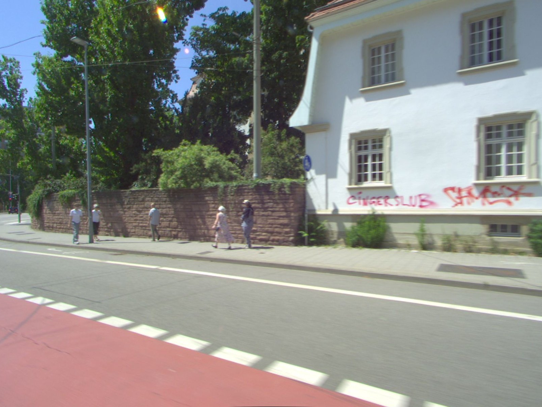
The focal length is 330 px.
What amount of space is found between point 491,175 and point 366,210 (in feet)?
12.5

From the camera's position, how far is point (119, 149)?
2148 centimetres

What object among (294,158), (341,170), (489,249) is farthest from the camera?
(294,158)

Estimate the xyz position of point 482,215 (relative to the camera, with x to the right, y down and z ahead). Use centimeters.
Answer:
(619, 34, 972)

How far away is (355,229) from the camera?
11.4 metres

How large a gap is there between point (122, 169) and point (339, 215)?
14.6 metres

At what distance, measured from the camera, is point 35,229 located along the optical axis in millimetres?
23323

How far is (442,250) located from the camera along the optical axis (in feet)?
33.6

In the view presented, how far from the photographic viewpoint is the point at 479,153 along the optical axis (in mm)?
9895

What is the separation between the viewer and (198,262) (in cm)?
1019

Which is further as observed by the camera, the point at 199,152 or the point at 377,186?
the point at 199,152

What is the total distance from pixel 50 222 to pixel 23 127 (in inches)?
632

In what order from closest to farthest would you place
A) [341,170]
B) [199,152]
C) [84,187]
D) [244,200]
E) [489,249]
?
[489,249], [341,170], [244,200], [199,152], [84,187]

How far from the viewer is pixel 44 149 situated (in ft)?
119

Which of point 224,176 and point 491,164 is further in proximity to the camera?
point 224,176

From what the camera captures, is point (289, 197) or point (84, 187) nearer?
point (289, 197)

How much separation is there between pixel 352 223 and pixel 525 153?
17.4 ft

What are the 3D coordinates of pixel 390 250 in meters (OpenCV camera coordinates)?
(3.90, 1.47, 10.81)

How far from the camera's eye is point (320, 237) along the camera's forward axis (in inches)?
484

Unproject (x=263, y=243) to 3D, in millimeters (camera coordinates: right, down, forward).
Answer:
(-288, 1490, 12825)

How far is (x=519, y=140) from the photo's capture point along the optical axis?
31.4ft

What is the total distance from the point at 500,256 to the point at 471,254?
704 millimetres

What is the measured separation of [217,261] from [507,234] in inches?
336
